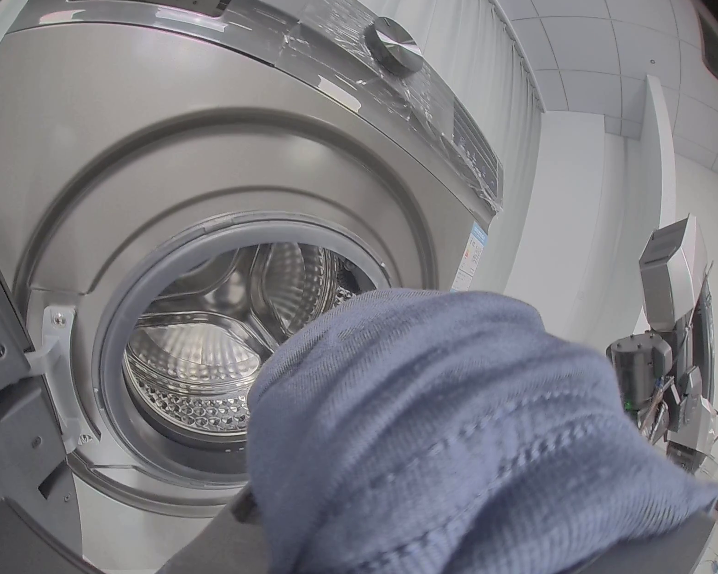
distance camera to pixel (181, 292) = 36.1 cm.
front-most of pixel (441, 182), pixel (200, 292) = Pixel (441, 182).
closer: pixel (381, 223) or pixel (287, 190) = Pixel (287, 190).
pixel (195, 483) range from camera = 16.8 cm.
point-to-point distance pixel (381, 223)–pixel (441, 182) = 9.3 cm.
depth to pixel (152, 489) = 13.8 cm.
